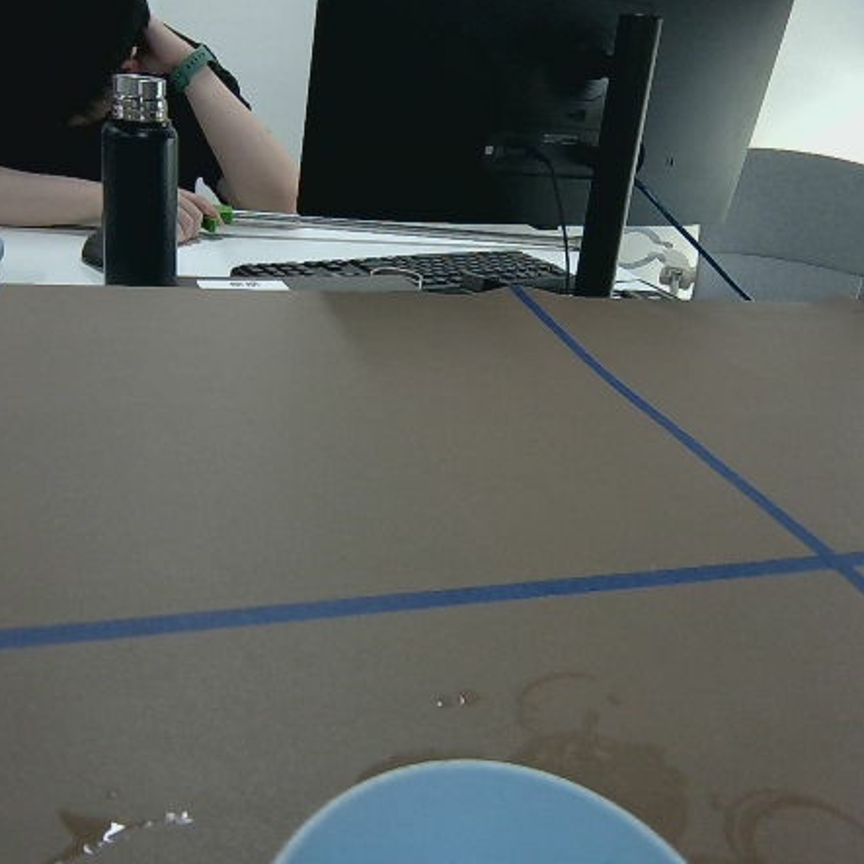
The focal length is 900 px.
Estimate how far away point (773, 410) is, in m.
0.583
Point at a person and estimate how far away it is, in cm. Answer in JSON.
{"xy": [61, 84], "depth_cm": 115.4}
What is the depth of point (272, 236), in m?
1.226
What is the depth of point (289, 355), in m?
0.574
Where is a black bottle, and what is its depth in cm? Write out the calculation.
Position in the image: (139, 182)
Endpoints: (102, 179), (176, 179)
Apparent size = 176 - 102 = 74 px
True size ~ 6.9 cm
Depth = focal length * true size / apparent size = 900 * 6.9 / 74 = 83.9 cm
